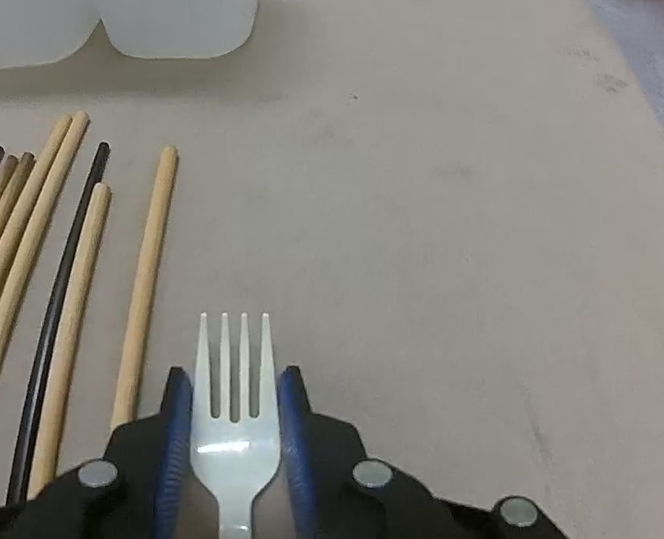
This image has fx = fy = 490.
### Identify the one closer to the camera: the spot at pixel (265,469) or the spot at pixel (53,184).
The spot at pixel (265,469), by the look of it.

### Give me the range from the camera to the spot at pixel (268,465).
That's 4.6 in.

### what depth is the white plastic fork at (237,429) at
I'd estimate 4.7 in.

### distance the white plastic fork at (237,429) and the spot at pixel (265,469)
Roughly 0.5 in in a straight line.

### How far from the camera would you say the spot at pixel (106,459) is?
It's roughly 3.2 in from the lens.

